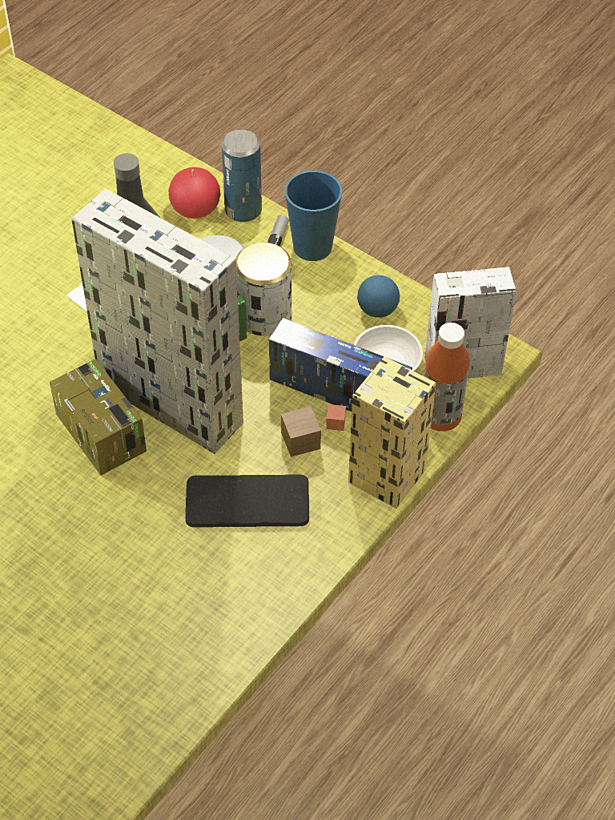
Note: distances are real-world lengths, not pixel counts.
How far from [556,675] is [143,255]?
1.362m

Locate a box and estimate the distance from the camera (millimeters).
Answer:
[476, 315], 1866 millimeters

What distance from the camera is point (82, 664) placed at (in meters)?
1.715

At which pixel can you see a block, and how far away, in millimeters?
(335, 417), 1901 millimeters

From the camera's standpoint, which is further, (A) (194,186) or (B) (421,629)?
(B) (421,629)

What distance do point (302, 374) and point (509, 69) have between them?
1.997m

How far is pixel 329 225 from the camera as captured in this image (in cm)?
203.6

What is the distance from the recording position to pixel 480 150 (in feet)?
11.519

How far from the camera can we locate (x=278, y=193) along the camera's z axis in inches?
134.76

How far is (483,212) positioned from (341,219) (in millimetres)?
321

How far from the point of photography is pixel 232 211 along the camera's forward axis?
6.951 feet

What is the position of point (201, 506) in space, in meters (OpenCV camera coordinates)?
(-0.130, 0.118, 1.836)

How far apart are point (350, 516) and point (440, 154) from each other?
1.834 m

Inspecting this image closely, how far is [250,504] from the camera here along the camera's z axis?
1.837 metres

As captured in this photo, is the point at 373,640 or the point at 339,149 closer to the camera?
the point at 373,640

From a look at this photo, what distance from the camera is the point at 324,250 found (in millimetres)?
2079

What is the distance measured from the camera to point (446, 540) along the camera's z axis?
2.866 m

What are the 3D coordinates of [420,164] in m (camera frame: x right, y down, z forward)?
(0.261, -0.568, 3.482)

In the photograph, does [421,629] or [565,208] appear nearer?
[421,629]
